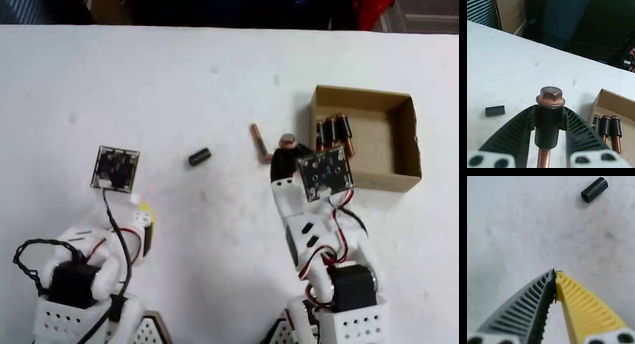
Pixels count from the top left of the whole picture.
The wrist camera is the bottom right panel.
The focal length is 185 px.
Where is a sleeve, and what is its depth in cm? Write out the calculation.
Location: (594, 190)
Endpoints: (583, 199), (606, 180)
Apparent span = √((606 − 583)² + (199 − 180)²) = 30 px
Real span ≈ 3.8 cm
Distance = focal length × real span ÷ apparent span = 185 × 3.8 ÷ 30 = 23.4 cm
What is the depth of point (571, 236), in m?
0.238
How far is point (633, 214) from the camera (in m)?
0.248
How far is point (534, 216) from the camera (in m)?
0.244
